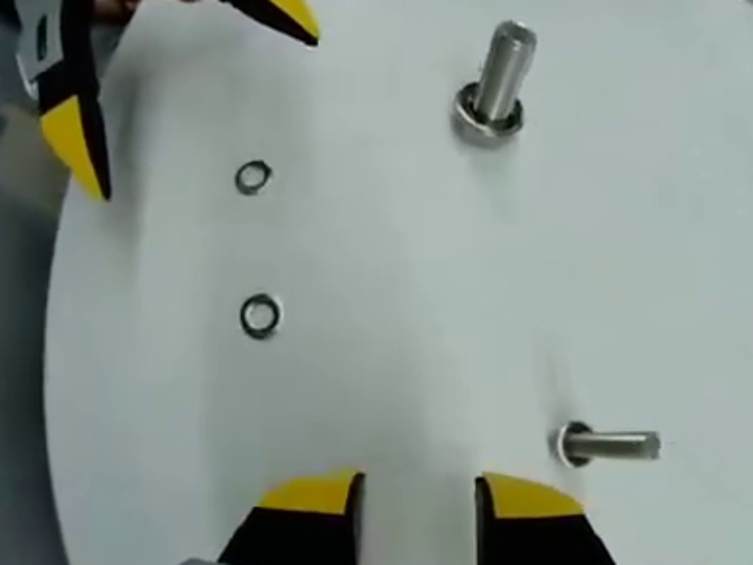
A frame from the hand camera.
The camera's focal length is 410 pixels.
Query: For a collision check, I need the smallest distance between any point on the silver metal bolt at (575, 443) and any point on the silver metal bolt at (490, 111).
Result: 13 centimeters
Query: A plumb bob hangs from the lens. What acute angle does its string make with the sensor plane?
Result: 71 deg
